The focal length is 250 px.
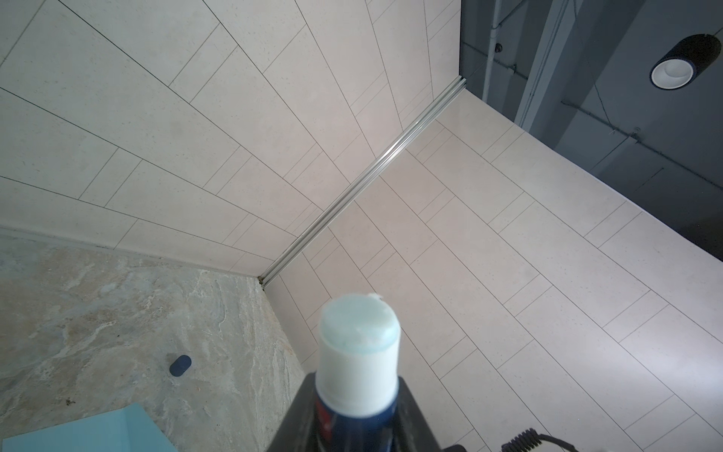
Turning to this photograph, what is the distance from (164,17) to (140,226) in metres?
0.385

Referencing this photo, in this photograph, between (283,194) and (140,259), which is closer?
(140,259)

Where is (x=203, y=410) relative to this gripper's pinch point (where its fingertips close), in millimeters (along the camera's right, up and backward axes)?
(-261, -233, -360)

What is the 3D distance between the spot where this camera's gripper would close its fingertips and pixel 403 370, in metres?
0.716

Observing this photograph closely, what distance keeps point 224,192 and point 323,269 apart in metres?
0.399

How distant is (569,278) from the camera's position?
0.644 m

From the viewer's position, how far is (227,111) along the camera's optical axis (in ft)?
1.662

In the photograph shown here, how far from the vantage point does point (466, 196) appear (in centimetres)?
77.9

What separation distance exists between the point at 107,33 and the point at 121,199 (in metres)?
0.270

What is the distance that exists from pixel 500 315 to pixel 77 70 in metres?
0.949

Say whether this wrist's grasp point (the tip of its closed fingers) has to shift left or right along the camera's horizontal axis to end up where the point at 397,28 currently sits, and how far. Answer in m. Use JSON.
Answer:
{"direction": "right", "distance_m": 0.114}

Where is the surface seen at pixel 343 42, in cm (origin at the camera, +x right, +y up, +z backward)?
(-1.2, 40.0, -54.4)

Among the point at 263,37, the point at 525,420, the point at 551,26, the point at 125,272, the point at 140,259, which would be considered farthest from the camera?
the point at 551,26

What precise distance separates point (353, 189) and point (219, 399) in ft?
2.186

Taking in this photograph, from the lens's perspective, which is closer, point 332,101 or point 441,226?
point 332,101

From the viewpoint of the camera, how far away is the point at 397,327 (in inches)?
2.77

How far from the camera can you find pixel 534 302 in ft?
2.158

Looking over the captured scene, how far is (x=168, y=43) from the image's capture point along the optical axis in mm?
392

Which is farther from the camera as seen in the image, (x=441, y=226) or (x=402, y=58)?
(x=441, y=226)

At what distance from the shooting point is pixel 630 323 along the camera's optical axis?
0.586m

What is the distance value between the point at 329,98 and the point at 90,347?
63.5cm

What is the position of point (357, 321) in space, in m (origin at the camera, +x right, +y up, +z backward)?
(0.002, -0.021, -0.069)

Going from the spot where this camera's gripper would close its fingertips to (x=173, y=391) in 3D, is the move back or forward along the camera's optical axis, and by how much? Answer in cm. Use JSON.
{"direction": "forward", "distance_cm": 34.1}

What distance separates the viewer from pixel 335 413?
0.070 m

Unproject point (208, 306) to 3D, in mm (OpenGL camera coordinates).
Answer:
(-353, -152, -633)

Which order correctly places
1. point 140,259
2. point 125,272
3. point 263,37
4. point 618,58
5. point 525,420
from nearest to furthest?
point 263,37, point 125,272, point 140,259, point 525,420, point 618,58

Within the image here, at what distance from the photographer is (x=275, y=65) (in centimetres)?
50.0
